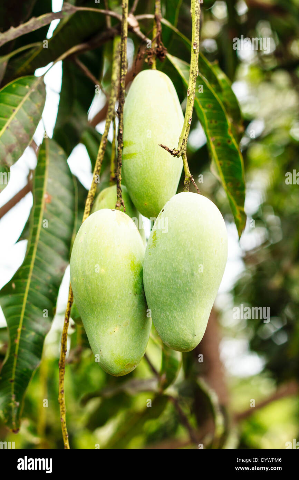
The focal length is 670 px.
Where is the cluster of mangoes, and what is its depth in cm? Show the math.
Location: (169, 247)
Endpoints: (128, 372), (162, 75)
Apparent size = √((162 - 128)² + (372 - 75)²) = 299 px
Actual size ≈ 21.5 cm
Distance from the camera = focal length · actual size / apparent size = 670 · 21.5 / 299 = 48.2 cm
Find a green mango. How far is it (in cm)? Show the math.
Location: (111, 289)
Endpoints: (102, 210), (121, 374)
Apparent size = √((121 - 102)² + (374 - 210)²) = 165 px
Actual size ≈ 11.9 cm
Distance from the camera = focal length · actual size / apparent size = 670 · 11.9 / 165 = 48.3 cm
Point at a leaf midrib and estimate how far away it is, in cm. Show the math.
Location: (29, 281)
Endpoints: (13, 422), (46, 141)
Apparent size = √((46 - 13)² + (422 - 141)²) = 283 px
Actual size ≈ 26.2 cm
Distance from the camera = focal length · actual size / apparent size = 670 · 26.2 / 283 = 62.0 cm
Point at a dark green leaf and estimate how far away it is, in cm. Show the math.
Location: (219, 141)
Endpoints: (168, 54), (240, 235)
Apparent size = √((240 - 168)² + (235 - 54)²) = 195 px
Actual size ≈ 18.5 cm
Distance from the camera = focal length · actual size / apparent size = 670 · 18.5 / 195 = 63.6 cm
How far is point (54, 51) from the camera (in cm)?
70.3
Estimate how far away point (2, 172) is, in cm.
56.9
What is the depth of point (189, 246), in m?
0.46
